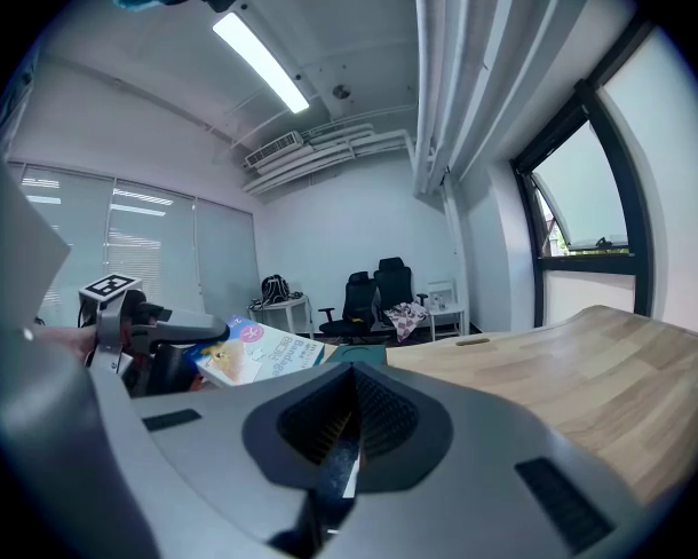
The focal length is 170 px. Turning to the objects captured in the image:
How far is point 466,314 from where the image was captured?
5.884ft

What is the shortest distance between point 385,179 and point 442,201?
3.028 ft

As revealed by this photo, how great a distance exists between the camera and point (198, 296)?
6.059ft

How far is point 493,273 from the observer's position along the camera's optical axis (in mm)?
1373

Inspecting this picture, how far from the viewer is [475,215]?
1567 millimetres

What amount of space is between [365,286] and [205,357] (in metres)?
2.22

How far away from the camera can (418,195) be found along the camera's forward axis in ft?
7.49

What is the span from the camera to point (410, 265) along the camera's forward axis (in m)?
2.37

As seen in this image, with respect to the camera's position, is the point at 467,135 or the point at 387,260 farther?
the point at 387,260

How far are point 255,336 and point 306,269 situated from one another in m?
2.71

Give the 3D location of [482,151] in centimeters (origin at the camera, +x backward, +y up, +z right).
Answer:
(-105.8, 111.2, 115.5)

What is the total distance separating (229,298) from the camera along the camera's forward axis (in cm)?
230.0

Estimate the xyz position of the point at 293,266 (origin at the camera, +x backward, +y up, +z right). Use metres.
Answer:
(-2.889, 0.225, -0.953)

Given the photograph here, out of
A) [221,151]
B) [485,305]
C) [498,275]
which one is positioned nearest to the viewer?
[498,275]

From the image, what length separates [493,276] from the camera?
139.1cm

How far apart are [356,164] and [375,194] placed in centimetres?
65.4

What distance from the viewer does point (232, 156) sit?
7.844ft

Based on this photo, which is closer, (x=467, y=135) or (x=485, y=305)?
(x=467, y=135)

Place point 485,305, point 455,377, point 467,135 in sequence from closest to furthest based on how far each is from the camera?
point 455,377 < point 467,135 < point 485,305

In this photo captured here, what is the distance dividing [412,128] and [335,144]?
1134 mm

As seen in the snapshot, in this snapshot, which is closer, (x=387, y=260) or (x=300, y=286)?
(x=387, y=260)

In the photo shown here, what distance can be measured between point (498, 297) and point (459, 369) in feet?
4.83

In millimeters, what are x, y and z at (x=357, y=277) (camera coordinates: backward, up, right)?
(-2399, 24, 119)
